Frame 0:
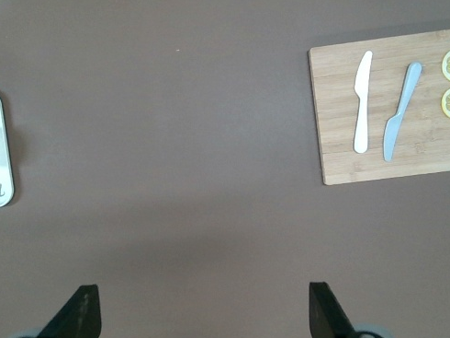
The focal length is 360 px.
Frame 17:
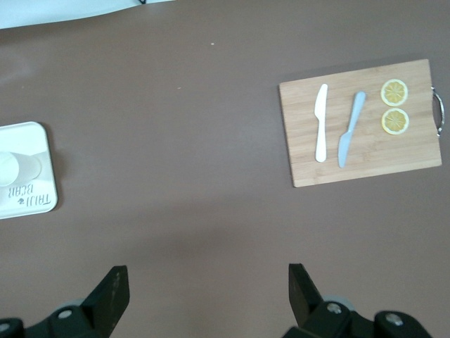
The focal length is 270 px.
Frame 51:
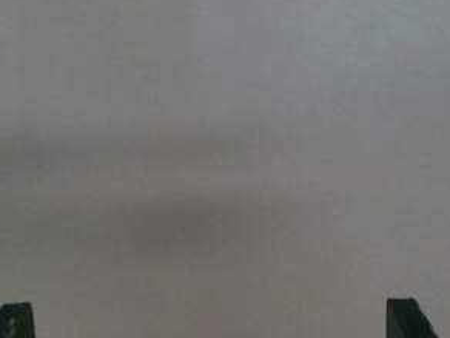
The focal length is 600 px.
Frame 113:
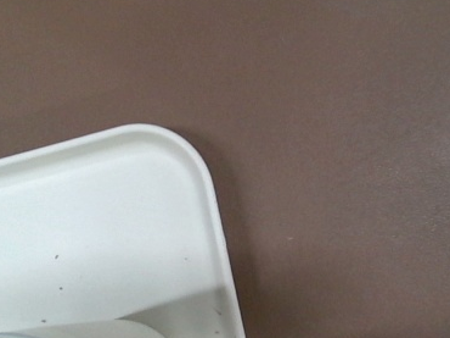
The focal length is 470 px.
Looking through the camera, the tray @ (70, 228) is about two hundred ten millimetres away.
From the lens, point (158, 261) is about two hundred one millimetres away.
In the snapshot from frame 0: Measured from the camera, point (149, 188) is six hundred forty-nine millimetres away.
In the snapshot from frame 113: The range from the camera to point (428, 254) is one hundred eighty-five millimetres.
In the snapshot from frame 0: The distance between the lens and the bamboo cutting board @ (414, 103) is five hundred ninety-eight millimetres.
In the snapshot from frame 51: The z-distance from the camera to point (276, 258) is six hundred thirty-two millimetres.
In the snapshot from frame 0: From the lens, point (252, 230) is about six hundred forty-three millimetres away.
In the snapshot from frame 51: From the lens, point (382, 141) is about six hundred one millimetres away.
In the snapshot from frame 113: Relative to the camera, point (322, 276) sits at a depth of one hundred ninety-one millimetres.
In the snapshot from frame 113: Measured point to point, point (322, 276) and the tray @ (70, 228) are one hundred thirteen millimetres apart.
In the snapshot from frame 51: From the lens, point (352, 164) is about six hundred eight millimetres away.
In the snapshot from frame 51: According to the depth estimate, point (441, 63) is five hundred eighty-two millimetres from the camera.
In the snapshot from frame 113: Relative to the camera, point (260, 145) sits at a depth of two hundred four millimetres.
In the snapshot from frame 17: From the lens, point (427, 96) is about five hundred ninety-four millimetres away.
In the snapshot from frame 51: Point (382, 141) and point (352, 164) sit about thirty-nine millimetres from each other.
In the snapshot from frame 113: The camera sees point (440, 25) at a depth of one hundred ninety-eight millimetres.
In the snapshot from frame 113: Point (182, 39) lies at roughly two hundred seventeen millimetres from the camera.
